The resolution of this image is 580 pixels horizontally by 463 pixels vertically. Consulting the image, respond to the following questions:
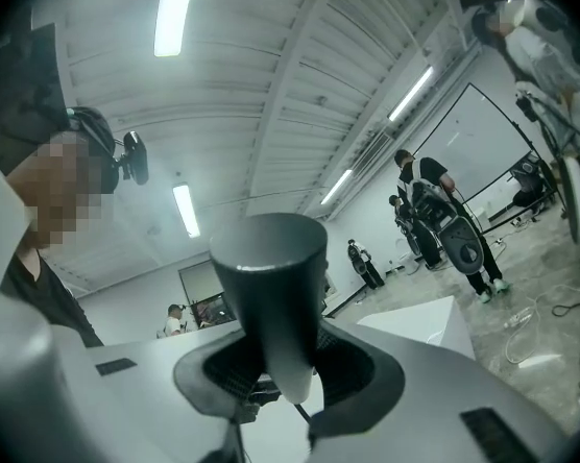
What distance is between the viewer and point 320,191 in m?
3.548

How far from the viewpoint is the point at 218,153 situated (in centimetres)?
174.3

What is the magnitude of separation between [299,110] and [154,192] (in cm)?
208.1

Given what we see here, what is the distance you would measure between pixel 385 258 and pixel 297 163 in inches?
134.69

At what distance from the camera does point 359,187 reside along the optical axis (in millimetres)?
3846

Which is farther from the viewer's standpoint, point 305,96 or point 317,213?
point 317,213

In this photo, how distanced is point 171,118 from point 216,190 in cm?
120.9

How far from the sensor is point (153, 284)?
2.577m

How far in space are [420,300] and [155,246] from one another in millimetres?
4388

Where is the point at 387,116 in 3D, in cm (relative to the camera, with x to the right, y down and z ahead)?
(154.7, -188.2, 199.4)

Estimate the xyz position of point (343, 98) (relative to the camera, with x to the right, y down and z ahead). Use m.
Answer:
(0.732, -1.870, 1.789)

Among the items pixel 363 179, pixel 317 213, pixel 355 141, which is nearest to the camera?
pixel 355 141

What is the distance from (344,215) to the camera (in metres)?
4.796

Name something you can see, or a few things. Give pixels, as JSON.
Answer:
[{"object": "dark cylinder", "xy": [270, 295]}]

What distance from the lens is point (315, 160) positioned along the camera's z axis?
2777 millimetres

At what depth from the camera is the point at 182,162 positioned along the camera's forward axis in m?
1.553

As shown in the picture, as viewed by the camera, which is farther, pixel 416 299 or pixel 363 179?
pixel 363 179

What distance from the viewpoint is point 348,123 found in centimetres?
226.5
